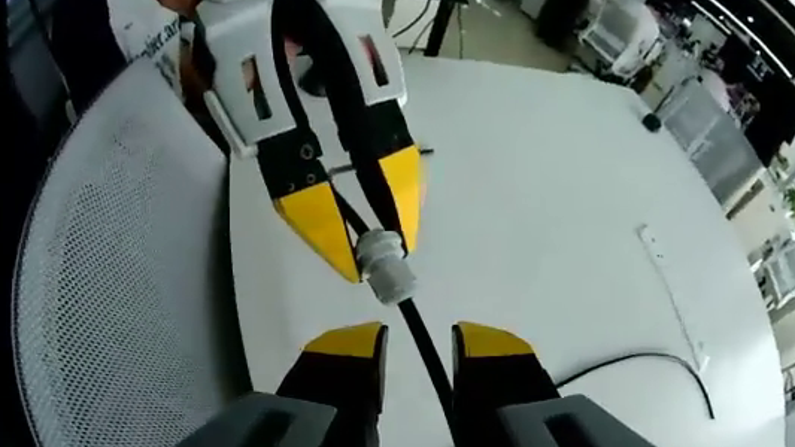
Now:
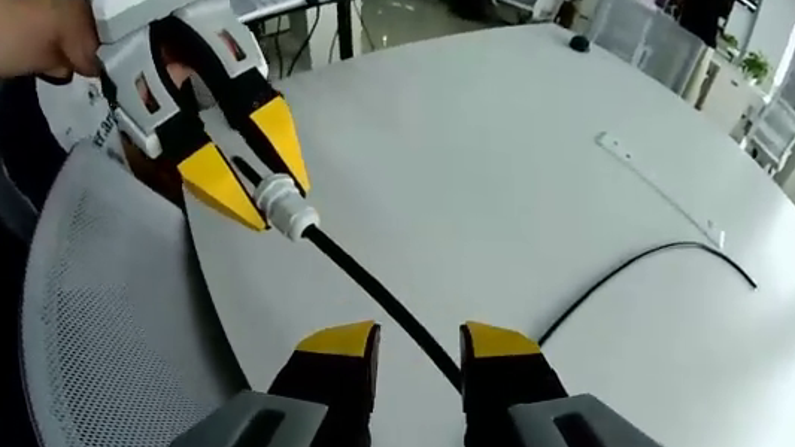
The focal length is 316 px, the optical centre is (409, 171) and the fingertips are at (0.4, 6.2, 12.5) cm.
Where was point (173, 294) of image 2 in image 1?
[193, 245]
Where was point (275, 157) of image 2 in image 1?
[392, 214]
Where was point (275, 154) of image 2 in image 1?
[393, 211]
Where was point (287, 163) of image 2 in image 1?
[401, 222]
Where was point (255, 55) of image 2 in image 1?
[397, 83]
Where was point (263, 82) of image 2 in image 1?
[400, 119]
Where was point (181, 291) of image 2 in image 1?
[202, 247]
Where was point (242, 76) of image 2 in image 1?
[378, 106]
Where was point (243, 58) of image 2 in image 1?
[385, 84]
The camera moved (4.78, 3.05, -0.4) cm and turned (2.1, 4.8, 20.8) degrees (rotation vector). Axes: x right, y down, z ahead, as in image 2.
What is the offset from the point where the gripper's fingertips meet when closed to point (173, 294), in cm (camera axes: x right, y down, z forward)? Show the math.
Match in image 1: (193, 245)
Lens distortion: too large to triangulate
Depth by eye ≈ 22.7 cm
Right of the camera ≈ -22.9 cm
Down from the camera ≈ 12.0 cm
Offset = (right, down, depth) − fingertips = (-22.9, 12.0, 22.7) − (0.4, 6.2, 12.5) = (-23.3, 5.8, 10.2) cm
Between the fingers? no
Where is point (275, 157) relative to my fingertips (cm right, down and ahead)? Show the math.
Match in image 1: (392, 214)
Lens distortion: too large to triangulate
Depth by eye ≈ 13.5 cm
Right of the camera ≈ -6.1 cm
Down from the camera ≈ -0.7 cm
Offset = (right, down, depth) − fingertips = (-6.1, -0.7, 13.5) − (0.4, 6.2, 12.5) = (-6.5, -6.9, 1.0) cm
Between the fingers? no
